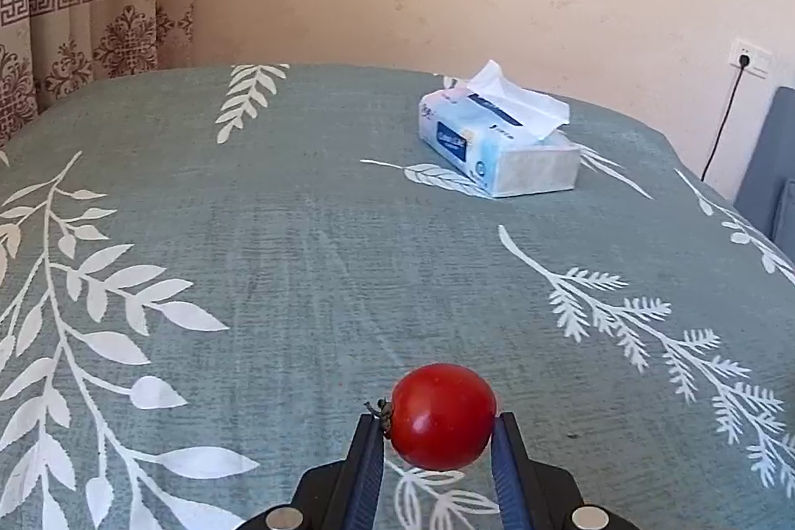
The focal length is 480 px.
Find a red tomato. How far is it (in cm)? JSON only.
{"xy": [443, 408], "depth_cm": 11.4}
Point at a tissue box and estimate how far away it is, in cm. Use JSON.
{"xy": [465, 126], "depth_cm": 36.4}
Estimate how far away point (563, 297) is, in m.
0.284
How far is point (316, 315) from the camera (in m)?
0.242
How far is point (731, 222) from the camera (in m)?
0.423
